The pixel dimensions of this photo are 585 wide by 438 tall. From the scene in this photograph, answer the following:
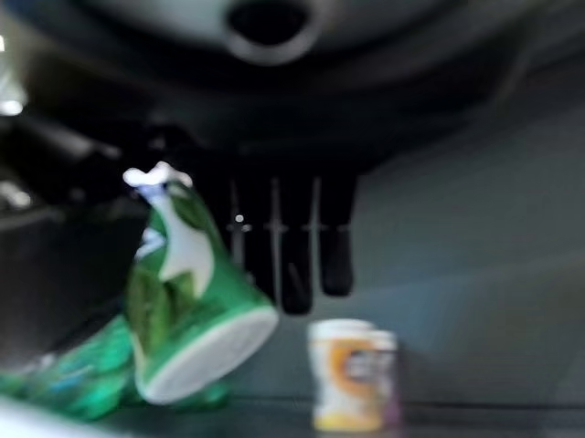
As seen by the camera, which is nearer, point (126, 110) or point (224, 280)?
point (126, 110)

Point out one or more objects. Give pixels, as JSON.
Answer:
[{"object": "green bag", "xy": [63, 380]}]

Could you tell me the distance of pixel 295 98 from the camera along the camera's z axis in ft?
0.257

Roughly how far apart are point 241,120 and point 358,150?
39 mm

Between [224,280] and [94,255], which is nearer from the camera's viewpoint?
[94,255]

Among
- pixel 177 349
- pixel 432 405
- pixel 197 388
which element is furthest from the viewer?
pixel 432 405

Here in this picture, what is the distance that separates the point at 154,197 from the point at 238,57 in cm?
6.8

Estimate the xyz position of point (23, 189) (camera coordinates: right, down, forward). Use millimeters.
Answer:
(-63, -9, 64)

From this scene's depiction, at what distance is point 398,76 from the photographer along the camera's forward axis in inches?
2.89

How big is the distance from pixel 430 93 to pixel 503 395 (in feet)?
1.025

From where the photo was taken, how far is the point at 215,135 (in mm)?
82

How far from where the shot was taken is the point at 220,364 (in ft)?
0.333

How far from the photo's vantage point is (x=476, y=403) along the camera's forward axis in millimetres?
267

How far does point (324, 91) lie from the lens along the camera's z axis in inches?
3.00

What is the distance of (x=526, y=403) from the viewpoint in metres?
0.246

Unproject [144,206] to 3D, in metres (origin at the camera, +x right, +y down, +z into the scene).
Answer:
(-0.047, -0.007, 0.088)

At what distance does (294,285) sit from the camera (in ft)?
0.414

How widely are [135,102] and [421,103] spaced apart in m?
0.083
